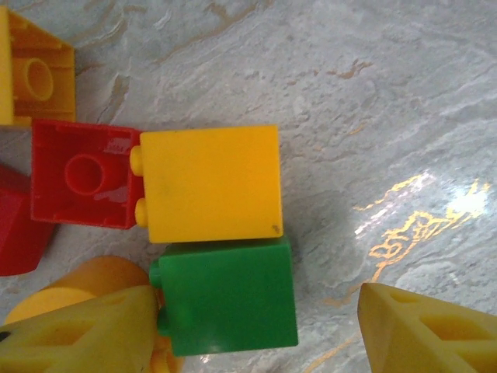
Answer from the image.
Should a gripper that must stay clear of the small green plastic brick @ 224,295 avoid moving right from the red hollow-side-up brick @ 81,175, as seen by the camera? Yes.
To wedge a folded napkin into the gap between the square yellow brick @ 213,183 and the red hollow-side-up brick @ 81,175, which side of the square yellow brick @ 213,183 should it go against, from the camera's view: left or right? Left.
Suppose the image is a map with north at the top. Is the red hollow-side-up brick @ 81,175 north of the small green plastic brick @ 224,295? Yes.
